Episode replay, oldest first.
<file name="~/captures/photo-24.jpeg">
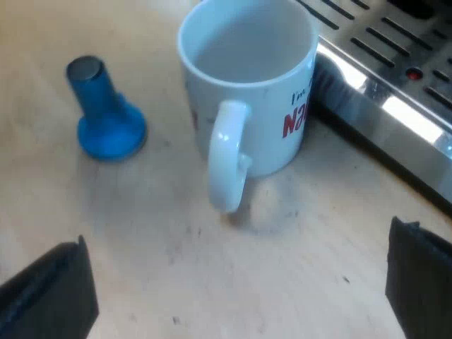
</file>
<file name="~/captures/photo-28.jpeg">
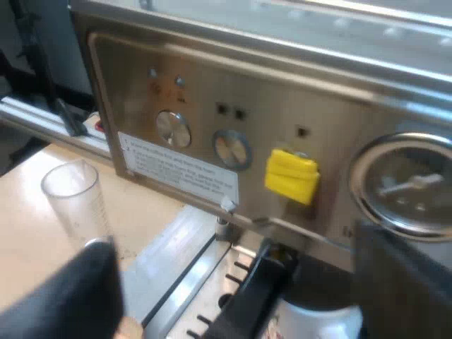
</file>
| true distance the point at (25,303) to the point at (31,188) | 54.1 cm |
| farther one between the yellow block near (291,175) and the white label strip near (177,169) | the white label strip |
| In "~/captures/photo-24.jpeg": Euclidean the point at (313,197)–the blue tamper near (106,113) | 15.4 cm |
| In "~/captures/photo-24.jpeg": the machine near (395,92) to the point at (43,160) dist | 25.0 cm |
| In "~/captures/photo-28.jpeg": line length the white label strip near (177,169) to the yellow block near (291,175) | 6.6 cm |
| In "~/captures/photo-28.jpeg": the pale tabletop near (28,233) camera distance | 51.3 cm |
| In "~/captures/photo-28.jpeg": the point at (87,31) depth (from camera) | 18.6 cm |
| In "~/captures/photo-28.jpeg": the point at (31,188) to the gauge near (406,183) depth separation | 41.8 cm |
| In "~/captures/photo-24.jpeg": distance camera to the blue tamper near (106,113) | 29.7 cm |
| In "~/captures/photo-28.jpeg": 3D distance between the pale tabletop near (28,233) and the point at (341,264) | 43.2 cm |
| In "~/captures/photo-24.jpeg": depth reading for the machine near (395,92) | 26.7 cm |
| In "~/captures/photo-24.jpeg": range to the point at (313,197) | 29.4 cm |
